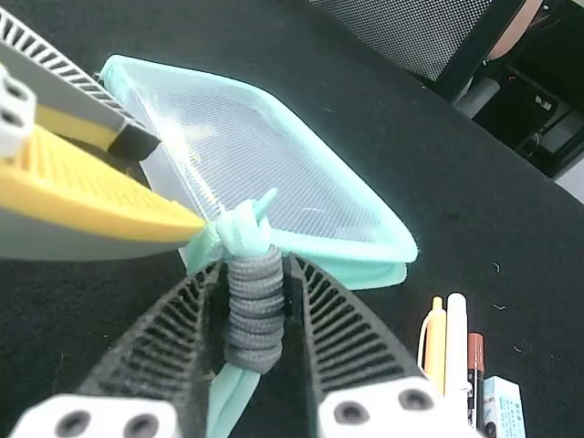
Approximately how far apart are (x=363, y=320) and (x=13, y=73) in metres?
0.118

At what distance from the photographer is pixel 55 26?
1.069 ft

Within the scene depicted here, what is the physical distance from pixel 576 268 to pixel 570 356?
88 millimetres

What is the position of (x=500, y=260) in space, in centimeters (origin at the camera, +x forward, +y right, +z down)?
(31.5, 16.1, 3.6)

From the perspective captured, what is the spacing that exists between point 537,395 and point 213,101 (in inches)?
10.93

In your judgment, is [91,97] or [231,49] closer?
[91,97]

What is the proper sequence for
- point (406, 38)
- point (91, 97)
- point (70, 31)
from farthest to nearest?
point (406, 38), point (70, 31), point (91, 97)

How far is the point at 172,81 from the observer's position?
0.265 m

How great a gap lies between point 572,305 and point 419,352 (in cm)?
15.0

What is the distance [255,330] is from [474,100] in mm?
759

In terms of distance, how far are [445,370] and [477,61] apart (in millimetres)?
492

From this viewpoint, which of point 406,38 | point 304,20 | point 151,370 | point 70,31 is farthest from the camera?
point 406,38

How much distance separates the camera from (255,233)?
124 millimetres

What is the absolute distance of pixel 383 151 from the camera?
0.353m

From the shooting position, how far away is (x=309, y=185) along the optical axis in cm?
25.1

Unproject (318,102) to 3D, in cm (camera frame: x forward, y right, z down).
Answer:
(36.9, 2.8, -9.8)

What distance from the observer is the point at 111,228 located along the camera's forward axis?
0.100m

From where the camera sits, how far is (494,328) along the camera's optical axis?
0.272 metres

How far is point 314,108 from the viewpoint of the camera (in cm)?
36.2

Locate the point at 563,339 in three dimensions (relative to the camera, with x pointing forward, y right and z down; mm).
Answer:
(285, 190, 87)

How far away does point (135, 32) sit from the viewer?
1.151 feet

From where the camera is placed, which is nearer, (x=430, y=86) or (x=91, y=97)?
(x=91, y=97)

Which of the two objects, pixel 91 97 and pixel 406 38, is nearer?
pixel 91 97
